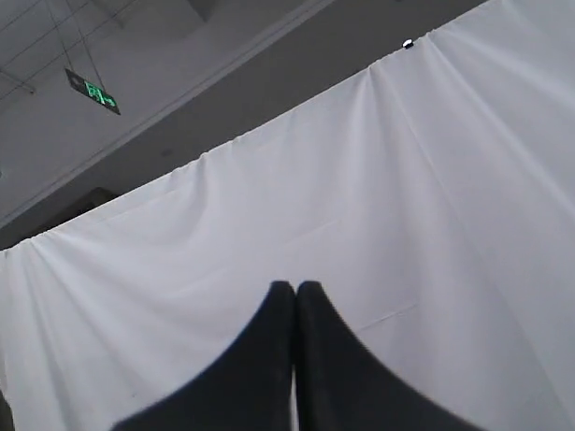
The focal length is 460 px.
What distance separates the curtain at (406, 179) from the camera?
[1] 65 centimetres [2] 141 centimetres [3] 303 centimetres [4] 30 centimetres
[1]
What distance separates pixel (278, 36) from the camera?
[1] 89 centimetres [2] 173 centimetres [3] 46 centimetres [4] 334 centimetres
[4]
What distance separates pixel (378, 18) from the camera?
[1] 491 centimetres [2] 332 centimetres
[2]
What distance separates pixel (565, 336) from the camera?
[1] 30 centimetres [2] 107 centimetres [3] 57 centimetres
[3]
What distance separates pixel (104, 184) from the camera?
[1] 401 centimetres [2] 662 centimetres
[1]
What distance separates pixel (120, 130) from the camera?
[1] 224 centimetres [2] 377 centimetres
[2]
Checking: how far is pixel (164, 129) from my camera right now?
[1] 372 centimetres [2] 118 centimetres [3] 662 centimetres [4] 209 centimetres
[1]
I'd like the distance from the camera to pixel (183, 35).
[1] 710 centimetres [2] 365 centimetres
[2]
